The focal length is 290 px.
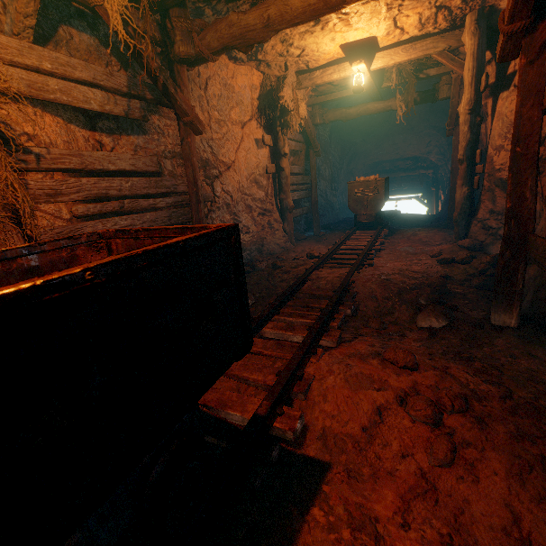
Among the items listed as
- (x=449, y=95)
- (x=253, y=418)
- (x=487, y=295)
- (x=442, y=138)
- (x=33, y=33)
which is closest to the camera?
(x=253, y=418)

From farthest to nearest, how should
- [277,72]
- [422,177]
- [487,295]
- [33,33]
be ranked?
1. [422,177]
2. [277,72]
3. [487,295]
4. [33,33]

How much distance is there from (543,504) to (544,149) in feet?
12.8

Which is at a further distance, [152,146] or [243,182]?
[243,182]

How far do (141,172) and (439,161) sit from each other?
609 inches

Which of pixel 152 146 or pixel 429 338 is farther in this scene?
pixel 152 146

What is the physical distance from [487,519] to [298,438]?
1.10 m

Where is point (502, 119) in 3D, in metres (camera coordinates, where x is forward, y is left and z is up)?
(5.18, -4.12, 2.77)

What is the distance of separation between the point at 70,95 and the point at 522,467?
199 inches

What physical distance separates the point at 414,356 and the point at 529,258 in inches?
61.2

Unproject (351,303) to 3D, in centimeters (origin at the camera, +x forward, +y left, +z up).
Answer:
(382, -104, -39)

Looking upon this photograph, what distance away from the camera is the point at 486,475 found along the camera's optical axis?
174 cm

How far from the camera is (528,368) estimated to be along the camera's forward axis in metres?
2.58

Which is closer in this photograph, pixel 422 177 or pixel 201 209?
pixel 201 209

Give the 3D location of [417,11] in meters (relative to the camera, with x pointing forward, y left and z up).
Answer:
(5.10, -2.59, 4.70)

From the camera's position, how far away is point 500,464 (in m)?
1.80

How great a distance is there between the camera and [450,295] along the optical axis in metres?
4.11

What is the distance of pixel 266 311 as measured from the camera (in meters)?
3.63

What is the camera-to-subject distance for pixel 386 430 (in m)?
2.06

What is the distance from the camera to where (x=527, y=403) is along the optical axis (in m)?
2.15

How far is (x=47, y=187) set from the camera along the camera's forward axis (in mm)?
2984

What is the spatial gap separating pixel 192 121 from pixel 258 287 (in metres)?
2.93

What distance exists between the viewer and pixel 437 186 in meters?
15.9
